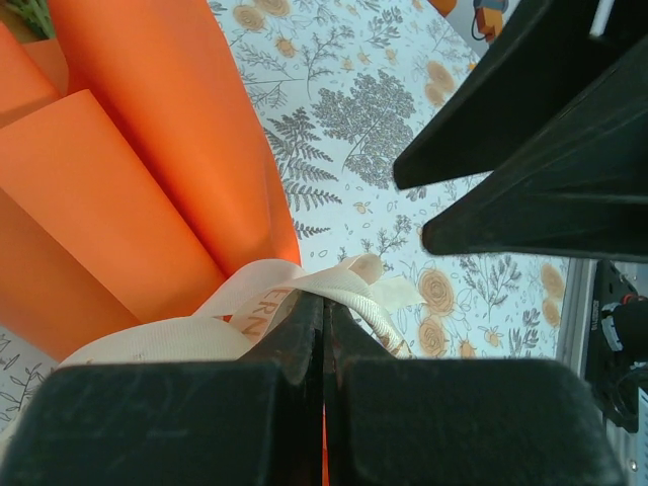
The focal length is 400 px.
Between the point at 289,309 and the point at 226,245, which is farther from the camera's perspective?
the point at 226,245

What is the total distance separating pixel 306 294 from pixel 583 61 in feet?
0.45

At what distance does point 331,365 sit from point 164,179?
121mm

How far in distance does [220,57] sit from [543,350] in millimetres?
372

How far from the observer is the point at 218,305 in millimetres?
145

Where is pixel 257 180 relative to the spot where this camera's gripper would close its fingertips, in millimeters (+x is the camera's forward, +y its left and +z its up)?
(43, 31, 49)

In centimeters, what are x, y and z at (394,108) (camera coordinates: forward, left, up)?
(39.9, -7.5, 13.6)

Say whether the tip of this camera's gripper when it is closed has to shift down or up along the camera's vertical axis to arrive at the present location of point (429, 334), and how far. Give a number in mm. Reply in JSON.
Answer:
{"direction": "down", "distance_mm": 52}

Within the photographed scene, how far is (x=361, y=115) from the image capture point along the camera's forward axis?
369 millimetres

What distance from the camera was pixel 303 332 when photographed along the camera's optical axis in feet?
0.32

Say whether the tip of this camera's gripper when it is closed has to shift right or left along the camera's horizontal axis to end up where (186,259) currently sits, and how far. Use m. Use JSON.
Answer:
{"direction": "left", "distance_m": 0.054}

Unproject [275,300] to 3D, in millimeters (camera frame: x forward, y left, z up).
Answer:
(140, 16, -20)

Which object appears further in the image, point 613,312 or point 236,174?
point 613,312

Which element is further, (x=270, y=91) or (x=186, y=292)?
(x=270, y=91)

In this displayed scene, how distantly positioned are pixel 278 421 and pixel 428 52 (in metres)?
0.53

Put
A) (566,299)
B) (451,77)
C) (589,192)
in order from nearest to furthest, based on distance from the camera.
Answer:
(589,192)
(566,299)
(451,77)

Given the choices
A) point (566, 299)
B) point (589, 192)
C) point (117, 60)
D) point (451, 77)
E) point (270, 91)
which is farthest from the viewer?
point (451, 77)

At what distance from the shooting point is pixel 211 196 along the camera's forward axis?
6.58 inches

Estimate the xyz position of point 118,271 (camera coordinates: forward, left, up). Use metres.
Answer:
(0.129, 0.066, -0.009)

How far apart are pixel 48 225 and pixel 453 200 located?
0.35 m

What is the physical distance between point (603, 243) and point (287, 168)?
8.45 inches

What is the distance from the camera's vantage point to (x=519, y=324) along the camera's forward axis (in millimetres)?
370

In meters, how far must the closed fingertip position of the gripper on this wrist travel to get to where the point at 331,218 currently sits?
0.16

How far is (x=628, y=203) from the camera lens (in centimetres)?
12.0

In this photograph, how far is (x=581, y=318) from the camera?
42.3 cm

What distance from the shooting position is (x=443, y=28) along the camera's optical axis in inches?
20.70

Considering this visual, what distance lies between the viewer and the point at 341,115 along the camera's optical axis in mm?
355
